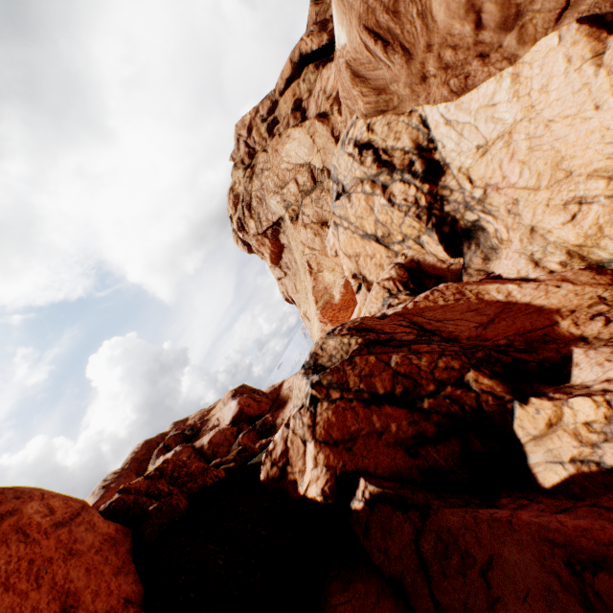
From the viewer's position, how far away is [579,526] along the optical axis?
3730 mm

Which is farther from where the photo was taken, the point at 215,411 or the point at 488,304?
the point at 215,411

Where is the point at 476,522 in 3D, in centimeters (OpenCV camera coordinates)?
(258, 328, 466)

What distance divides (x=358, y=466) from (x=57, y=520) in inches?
274

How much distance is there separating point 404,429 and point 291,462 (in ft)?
10.2

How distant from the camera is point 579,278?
27.1 ft

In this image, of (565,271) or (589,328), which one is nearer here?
(589,328)

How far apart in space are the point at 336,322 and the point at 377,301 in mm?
15794

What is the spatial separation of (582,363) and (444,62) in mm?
11115

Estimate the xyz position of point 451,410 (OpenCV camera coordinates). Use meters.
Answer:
(3.39, 2.43, 7.15)

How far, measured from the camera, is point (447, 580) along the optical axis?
4.53 meters

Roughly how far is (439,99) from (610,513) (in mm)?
13824

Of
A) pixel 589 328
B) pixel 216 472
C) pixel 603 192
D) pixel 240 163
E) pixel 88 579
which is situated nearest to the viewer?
pixel 88 579

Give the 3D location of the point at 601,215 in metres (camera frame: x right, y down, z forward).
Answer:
(7.87, -2.44, 8.16)

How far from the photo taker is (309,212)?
27.6m

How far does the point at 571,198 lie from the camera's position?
8.80 m

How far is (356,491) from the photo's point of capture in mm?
6801

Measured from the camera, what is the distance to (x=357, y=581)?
230 inches

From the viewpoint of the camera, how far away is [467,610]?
4.14 m

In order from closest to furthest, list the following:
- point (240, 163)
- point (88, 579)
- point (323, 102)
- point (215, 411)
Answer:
point (88, 579), point (323, 102), point (240, 163), point (215, 411)

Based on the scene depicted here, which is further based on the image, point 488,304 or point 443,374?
point 488,304

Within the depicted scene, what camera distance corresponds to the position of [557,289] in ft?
27.4

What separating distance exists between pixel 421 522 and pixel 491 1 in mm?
13994
